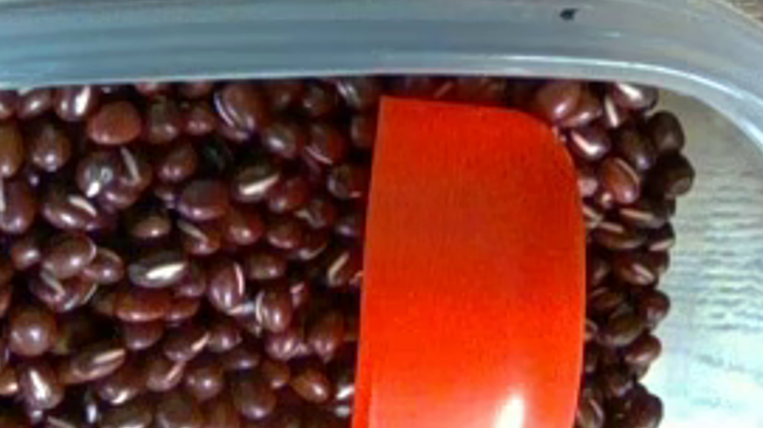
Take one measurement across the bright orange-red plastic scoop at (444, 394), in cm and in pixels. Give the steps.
Physical span ≈ 2.8 cm
Edge pixels: (357, 386), (575, 406)
Span in pixels = sqrt((575 - 357)^2 + (406 - 386)^2) = 219 px
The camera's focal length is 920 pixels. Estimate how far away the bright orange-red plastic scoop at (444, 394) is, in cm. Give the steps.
Distance from the camera = focal length * physical span / span in pixels = 920 * 2.8 / 219 = 11.8 cm
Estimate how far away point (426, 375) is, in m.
0.110
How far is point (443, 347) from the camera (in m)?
0.110
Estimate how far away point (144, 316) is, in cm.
12.8
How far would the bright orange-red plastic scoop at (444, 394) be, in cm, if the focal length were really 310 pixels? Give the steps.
Distance from the camera = focal length * physical span / span in pixels = 310 * 2.8 / 219 = 4.0 cm
